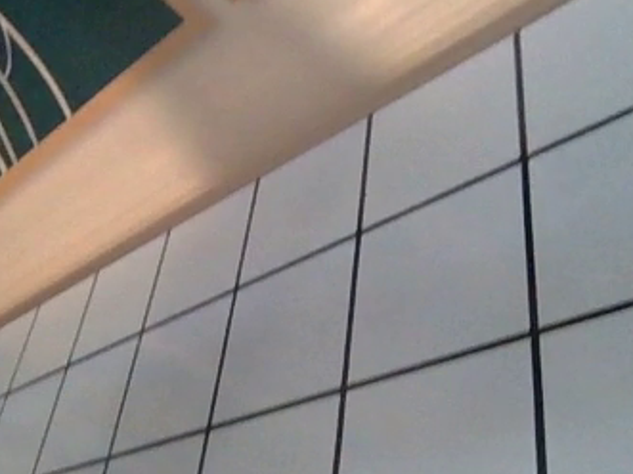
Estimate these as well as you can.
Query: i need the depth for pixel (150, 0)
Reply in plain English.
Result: The distance between the lens and pixel (150, 0) is 48.0 cm.
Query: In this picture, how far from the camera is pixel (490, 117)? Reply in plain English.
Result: Seen from the camera, pixel (490, 117) lies at a depth of 41.5 cm.
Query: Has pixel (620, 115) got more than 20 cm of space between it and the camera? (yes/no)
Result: Yes
